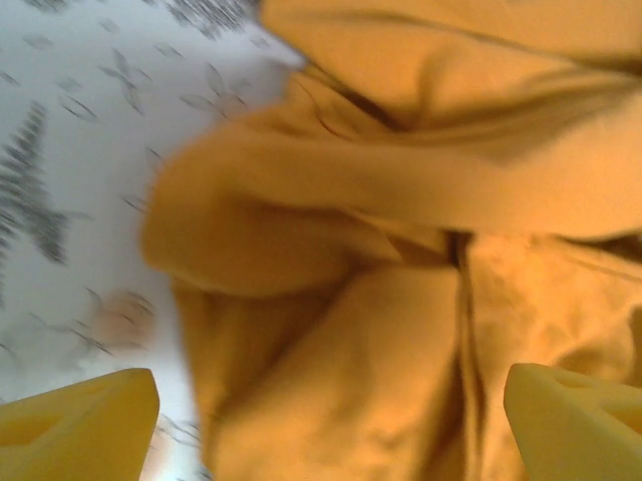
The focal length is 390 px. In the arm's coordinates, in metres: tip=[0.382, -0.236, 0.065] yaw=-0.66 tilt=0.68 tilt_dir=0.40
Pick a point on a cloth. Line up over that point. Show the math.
Cloth: at (355, 333)
Where the gripper would land: (297, 364)
Offset right in the picture ≈ 0.017 m
Offset up in the picture ≈ 0.008 m
Picture right, in the arm's axes = (cos(yaw), sin(yaw)) = (cos(-0.66), sin(-0.66)) = (0.790, -0.613)
Picture up, in the arm's axes = (-sin(yaw), cos(yaw)) = (0.613, 0.790)
Move = offset right × picture right + offset up × picture up = 0.017 × (0.790, -0.613) + 0.008 × (0.613, 0.790) = (0.018, -0.004) m
Goal = tip + move = (0.382, -0.236) + (0.018, -0.004) = (0.400, -0.240) m
Distance to move = √(0.018² + (-0.004)²) = 0.018 m
Lined up already (within 0.02 m)? 0.018 < 0.02, so yes
